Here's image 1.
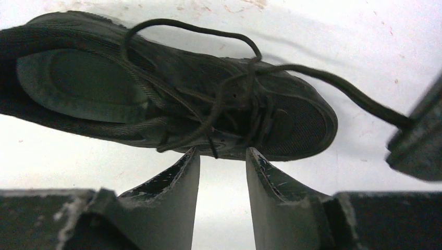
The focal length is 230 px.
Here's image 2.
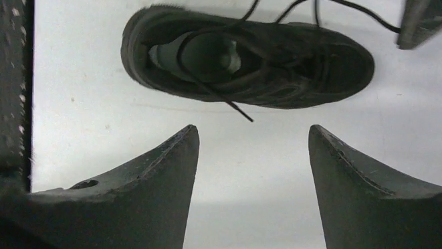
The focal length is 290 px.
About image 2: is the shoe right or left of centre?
right

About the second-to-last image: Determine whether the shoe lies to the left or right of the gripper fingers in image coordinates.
left

